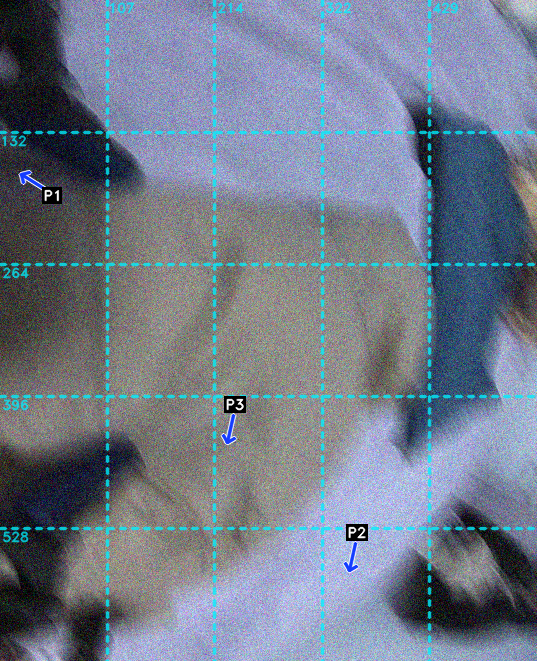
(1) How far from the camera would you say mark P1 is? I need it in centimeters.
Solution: 9.8 cm
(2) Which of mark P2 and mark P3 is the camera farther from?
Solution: mark P2
